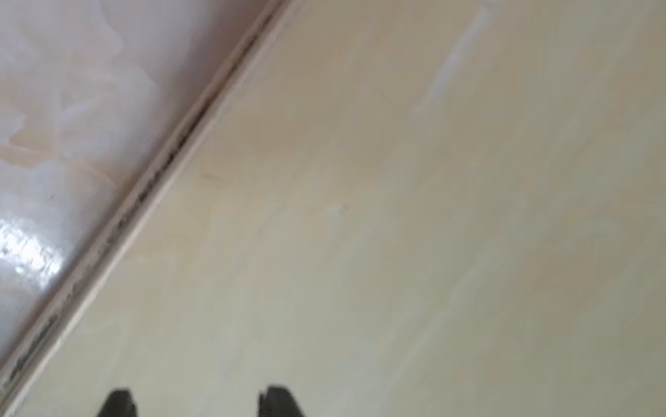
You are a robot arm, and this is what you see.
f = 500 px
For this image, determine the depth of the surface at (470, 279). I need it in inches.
Approximately 8.0 inches.
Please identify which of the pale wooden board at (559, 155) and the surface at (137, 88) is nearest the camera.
I'd say the surface at (137, 88).
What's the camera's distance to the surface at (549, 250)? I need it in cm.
I'd say 20.9 centimeters.
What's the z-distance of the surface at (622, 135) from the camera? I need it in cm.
The camera is 20.1 centimeters from the surface at (622, 135).
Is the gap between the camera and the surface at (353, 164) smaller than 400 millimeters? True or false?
true
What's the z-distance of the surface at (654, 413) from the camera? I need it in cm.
That's 25.3 centimeters.
